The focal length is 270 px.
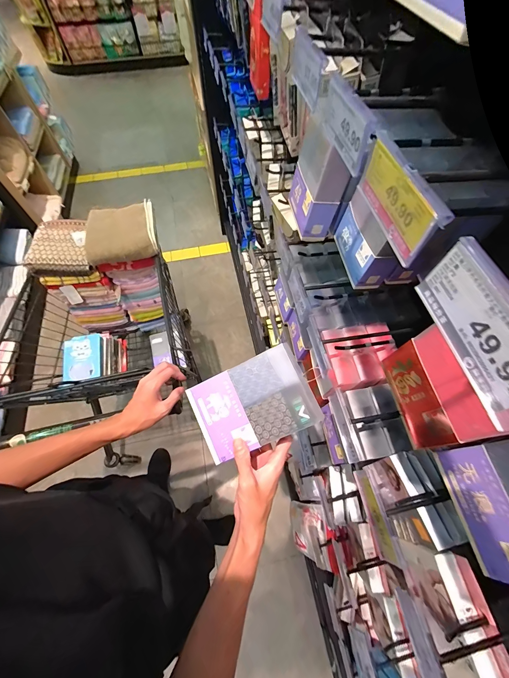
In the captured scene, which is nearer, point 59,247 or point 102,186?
point 59,247

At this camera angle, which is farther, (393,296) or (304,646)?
(304,646)

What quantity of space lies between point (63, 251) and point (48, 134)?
2011 mm

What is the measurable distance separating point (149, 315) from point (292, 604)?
51.12 inches

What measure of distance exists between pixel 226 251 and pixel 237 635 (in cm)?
195.2

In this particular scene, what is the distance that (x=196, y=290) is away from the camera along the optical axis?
1.823 meters

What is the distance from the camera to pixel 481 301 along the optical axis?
15.2 centimetres

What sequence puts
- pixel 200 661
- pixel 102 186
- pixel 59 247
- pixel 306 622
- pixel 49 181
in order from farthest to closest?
1. pixel 102 186
2. pixel 49 181
3. pixel 306 622
4. pixel 59 247
5. pixel 200 661

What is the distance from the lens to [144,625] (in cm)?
29.2

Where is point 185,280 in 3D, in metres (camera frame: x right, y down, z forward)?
(-0.468, -0.396, 1.854)

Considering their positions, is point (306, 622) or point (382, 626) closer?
point (382, 626)

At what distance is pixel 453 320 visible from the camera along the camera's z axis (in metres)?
0.170

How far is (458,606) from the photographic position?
343 millimetres

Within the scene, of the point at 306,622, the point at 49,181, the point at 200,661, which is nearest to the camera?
the point at 200,661

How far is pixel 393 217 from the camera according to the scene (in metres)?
0.212

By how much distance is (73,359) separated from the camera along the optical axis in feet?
3.007

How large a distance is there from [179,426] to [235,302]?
2.631 ft

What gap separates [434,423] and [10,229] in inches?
87.74

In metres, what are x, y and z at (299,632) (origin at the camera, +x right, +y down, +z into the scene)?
(0.179, 1.160, 1.075)

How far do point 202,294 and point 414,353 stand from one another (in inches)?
63.83

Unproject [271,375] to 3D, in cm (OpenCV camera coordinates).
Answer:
(2.3, 4.8, 36.0)

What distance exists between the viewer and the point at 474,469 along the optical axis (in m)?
0.262

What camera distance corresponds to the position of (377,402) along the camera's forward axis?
0.465 meters
